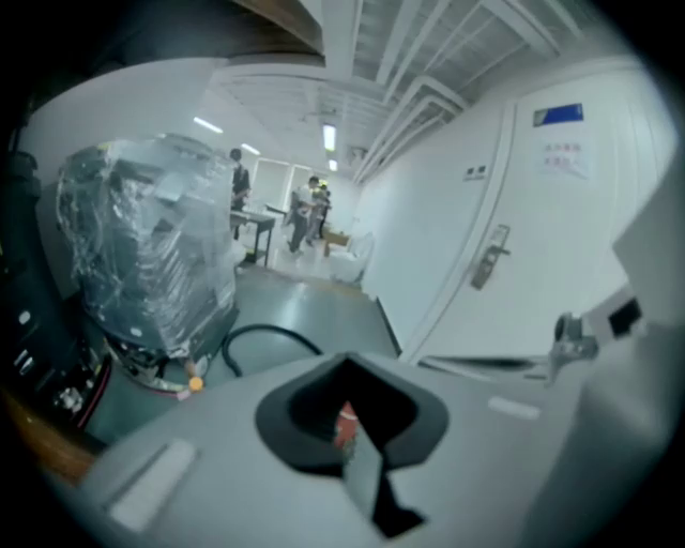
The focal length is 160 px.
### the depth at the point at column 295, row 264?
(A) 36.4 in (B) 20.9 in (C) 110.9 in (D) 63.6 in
C

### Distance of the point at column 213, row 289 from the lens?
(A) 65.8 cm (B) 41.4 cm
A

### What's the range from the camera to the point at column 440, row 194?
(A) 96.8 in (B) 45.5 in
B

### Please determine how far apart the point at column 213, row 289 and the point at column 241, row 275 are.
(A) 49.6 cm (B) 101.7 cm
B

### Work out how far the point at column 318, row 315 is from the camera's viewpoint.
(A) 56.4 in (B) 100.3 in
A

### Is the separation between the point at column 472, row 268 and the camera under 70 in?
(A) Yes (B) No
A

